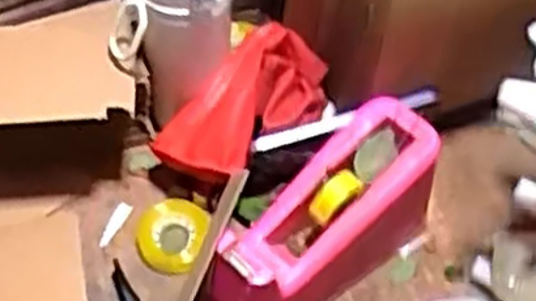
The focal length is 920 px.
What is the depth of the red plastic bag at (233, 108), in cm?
73.4
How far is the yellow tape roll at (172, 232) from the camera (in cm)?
75.5
